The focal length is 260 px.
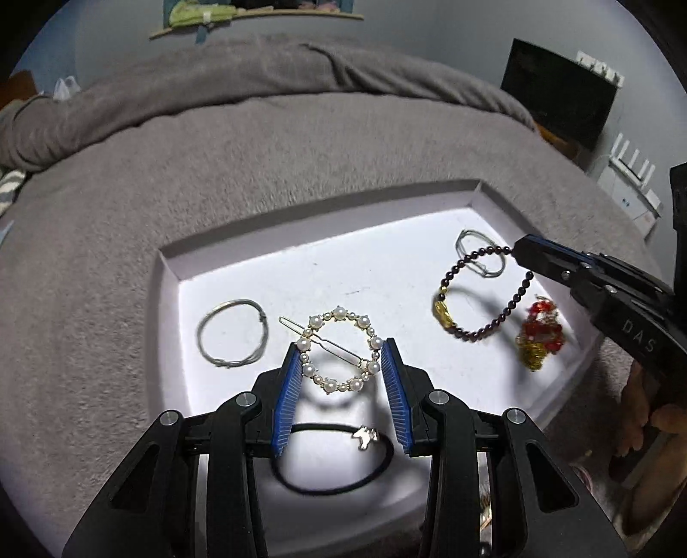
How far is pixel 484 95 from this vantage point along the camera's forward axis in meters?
0.570

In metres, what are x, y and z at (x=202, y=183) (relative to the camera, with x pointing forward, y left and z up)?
(0.247, 0.155, 0.111)

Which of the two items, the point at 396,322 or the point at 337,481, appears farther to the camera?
the point at 396,322

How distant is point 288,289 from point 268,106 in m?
0.431

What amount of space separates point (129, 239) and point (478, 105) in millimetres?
881

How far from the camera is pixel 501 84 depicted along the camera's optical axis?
1.096 metres

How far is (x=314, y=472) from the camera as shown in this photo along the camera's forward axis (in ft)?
0.354

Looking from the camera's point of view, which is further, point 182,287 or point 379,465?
point 182,287

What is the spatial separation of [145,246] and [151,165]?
185mm

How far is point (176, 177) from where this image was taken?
0.253 metres

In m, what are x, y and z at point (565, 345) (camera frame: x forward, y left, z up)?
(0.155, -0.182, -0.051)

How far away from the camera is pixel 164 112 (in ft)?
1.270

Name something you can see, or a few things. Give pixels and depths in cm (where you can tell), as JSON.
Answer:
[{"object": "dark bead bracelet", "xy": [481, 292]}, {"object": "white tray", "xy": [387, 266], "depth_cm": 19.2}, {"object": "pearl hair clip", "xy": [339, 350], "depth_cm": 15.2}, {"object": "grey bed", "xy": [107, 241]}]

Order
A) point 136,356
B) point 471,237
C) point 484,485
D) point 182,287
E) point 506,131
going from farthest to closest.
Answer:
point 506,131 → point 471,237 → point 182,287 → point 136,356 → point 484,485

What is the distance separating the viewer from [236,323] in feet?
0.516

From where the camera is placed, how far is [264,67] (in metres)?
0.420

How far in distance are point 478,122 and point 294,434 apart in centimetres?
69.2

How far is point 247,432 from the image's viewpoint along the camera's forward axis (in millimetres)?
66
